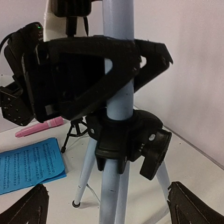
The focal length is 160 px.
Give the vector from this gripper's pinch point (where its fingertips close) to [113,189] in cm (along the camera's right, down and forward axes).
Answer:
(0.4, 0.1, 0.9)

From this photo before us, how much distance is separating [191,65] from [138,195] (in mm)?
409

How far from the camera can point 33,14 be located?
1.792ft

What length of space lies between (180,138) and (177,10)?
44.4 cm

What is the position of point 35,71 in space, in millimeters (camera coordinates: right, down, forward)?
(-64, -34, 121)

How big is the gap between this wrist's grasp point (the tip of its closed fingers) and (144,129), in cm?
5.1

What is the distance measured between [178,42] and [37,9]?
58.4 centimetres

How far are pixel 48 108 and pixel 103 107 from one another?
5.0cm

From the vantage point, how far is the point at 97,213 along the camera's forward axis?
1.107ft

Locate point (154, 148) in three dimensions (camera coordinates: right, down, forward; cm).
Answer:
(2.8, 2.4, 10.2)

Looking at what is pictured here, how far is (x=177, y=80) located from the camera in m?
0.522

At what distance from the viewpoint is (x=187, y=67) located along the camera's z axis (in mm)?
467

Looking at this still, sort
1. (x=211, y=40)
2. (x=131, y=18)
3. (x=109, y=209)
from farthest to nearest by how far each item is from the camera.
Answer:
(x=211, y=40) > (x=109, y=209) > (x=131, y=18)

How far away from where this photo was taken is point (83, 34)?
0.501 ft

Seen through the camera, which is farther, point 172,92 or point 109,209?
point 172,92

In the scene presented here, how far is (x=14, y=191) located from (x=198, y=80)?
2.174ft

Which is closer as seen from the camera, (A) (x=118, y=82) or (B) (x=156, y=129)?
(A) (x=118, y=82)

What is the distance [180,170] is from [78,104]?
429mm

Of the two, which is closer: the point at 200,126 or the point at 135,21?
the point at 200,126

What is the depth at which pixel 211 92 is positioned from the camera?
410mm

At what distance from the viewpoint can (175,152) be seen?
49.6 cm

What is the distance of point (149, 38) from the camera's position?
0.577 metres

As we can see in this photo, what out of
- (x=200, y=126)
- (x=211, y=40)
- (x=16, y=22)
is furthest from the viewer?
(x=16, y=22)

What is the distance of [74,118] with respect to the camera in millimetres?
119

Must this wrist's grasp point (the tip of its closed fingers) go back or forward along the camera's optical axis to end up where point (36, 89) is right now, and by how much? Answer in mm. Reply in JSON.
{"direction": "forward", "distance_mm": 30}

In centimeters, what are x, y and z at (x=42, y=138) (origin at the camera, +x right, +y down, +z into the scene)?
(-28.8, 11.0, 61.9)

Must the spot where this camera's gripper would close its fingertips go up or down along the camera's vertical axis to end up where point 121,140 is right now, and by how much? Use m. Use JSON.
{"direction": "up", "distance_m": 0.034}
